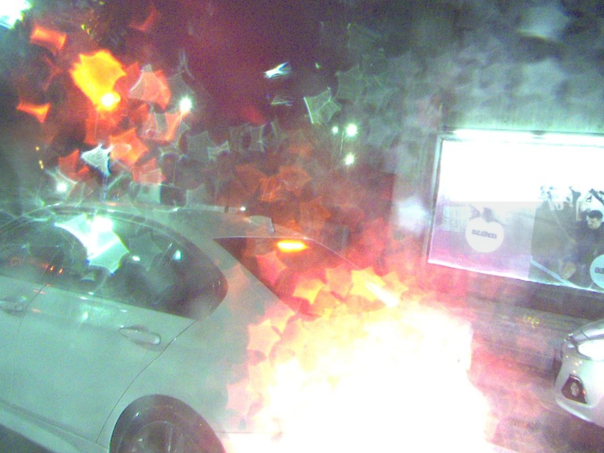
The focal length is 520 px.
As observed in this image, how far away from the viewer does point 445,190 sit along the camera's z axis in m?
10.8

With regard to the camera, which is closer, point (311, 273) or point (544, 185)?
point (311, 273)

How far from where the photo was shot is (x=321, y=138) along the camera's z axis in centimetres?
3931

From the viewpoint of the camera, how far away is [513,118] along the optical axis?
1040 centimetres

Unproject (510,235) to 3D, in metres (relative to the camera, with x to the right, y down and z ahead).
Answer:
(3.99, 0.16, 10.27)

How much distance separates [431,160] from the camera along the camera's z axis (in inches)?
436

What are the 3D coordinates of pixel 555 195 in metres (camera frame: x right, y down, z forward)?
(4.70, -0.56, 9.95)

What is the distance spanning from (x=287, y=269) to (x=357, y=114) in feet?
114

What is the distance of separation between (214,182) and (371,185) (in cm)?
5809

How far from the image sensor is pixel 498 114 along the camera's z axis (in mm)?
10522

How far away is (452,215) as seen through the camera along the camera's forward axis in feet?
35.4

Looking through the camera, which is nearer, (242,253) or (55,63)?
(242,253)

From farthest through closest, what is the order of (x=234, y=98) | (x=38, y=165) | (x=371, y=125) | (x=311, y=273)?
(x=38, y=165) > (x=371, y=125) > (x=234, y=98) > (x=311, y=273)

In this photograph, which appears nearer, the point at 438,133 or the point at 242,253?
the point at 242,253

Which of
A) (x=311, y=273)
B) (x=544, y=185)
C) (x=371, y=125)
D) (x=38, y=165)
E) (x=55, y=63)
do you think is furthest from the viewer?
(x=55, y=63)

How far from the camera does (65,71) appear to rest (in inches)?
2652

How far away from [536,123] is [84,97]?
58459 millimetres

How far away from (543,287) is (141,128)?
926cm

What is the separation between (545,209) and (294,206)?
8900mm

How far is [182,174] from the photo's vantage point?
71.4 metres

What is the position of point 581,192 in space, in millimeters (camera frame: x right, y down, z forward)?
(5090, -606, 9803)

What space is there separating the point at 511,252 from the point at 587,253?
1.25 meters

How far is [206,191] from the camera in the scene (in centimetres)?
7177
